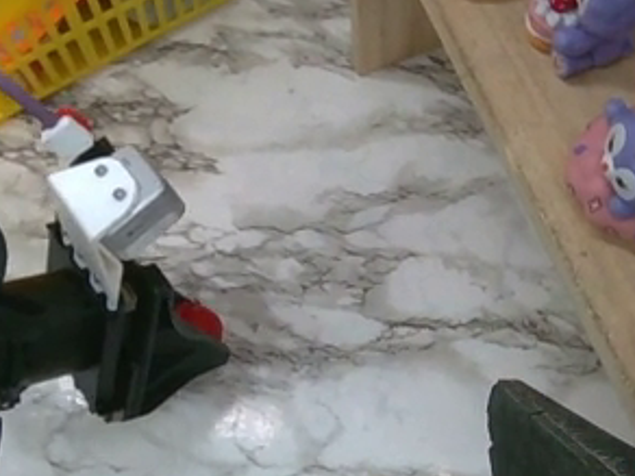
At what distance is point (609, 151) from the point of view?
330 millimetres

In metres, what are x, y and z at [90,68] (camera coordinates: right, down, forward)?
(-0.170, -0.126, 0.636)

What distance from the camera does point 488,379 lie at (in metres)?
0.557

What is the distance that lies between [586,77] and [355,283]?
9.48 inches

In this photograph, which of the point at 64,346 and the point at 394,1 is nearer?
the point at 64,346

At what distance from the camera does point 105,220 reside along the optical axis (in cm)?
39.3

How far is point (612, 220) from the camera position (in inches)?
13.55

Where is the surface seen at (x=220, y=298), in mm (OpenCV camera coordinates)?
(-67, 42, 585)

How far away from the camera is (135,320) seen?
0.443 metres

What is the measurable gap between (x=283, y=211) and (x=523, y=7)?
25.1cm

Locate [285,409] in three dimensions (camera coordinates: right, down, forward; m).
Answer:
(-0.021, 0.113, 0.556)

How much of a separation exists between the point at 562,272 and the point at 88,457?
0.342 m

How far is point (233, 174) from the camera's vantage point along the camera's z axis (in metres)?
0.618

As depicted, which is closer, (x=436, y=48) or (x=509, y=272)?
(x=509, y=272)

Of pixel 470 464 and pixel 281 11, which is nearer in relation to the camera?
pixel 470 464

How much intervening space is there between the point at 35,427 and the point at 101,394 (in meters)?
0.132

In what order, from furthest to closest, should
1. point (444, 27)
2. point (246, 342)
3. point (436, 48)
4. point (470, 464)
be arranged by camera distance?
point (436, 48)
point (246, 342)
point (470, 464)
point (444, 27)

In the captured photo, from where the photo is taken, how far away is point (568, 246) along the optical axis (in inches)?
14.17

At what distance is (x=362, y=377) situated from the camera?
22.10 inches

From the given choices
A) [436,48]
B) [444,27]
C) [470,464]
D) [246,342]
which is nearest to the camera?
[444,27]

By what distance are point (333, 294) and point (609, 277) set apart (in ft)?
0.833

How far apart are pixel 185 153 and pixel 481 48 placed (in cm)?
28.8

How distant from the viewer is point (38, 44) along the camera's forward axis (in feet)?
1.889
